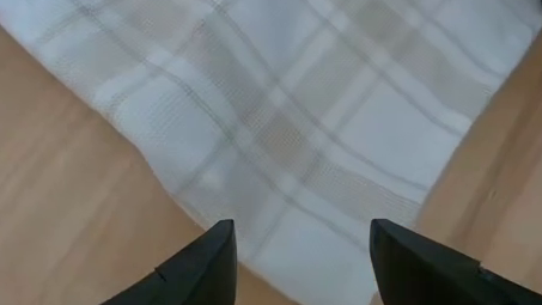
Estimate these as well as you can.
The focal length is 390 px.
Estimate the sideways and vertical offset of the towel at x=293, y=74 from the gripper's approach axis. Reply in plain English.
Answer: The alignment correction needed for the towel at x=293, y=74 in the tool frame is 0.2 centimeters right and 3.8 centimeters up.
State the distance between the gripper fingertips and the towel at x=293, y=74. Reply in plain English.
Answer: Right now, the towel is 8.9 centimeters from the gripper tips.
